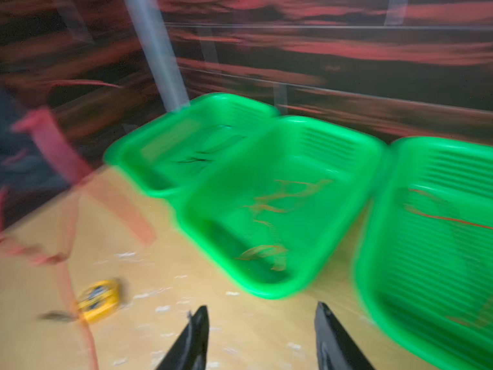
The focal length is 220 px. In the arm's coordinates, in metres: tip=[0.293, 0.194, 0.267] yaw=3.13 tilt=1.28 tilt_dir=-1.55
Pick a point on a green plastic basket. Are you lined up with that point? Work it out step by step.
Green plastic basket: at (268, 226)
Going straight down, the gripper lands: below the image
Offset right in the image ~ -0.003 m
Offset up in the image ~ 0.232 m
Image right, in the arm's axes = (cos(yaw), sin(yaw)) = (cos(3.13), sin(3.13)) = (-1.000, 0.012)
Image up, in the arm's axes = (-sin(yaw), cos(yaw)) = (-0.012, -1.000)
Move = offset right * image right + offset up * image up = -0.003 * (-1.000, 0.012) + 0.232 * (-0.012, -1.000) = (0.000, -0.232) m
New position = tip + move = (0.293, 0.194) + (0.000, -0.232) = (0.293, -0.038) m
Distance to move = sqrt(0.000**2 + (-0.232)**2) = 0.232 m
Lined up (within 0.02 m)? 0.232 >= 0.02, so no
